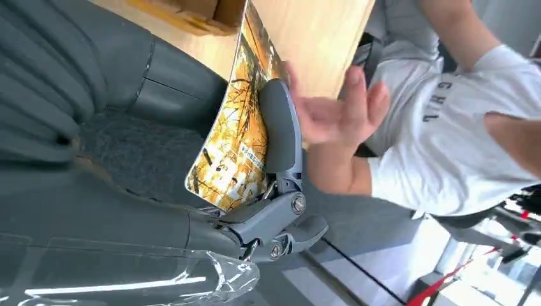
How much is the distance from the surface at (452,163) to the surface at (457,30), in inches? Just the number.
15
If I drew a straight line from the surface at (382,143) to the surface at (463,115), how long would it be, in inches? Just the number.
8
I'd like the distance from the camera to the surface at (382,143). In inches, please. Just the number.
30
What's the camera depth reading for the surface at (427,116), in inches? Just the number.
28
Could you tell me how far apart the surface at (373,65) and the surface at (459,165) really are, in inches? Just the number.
16
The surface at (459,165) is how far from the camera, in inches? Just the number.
24
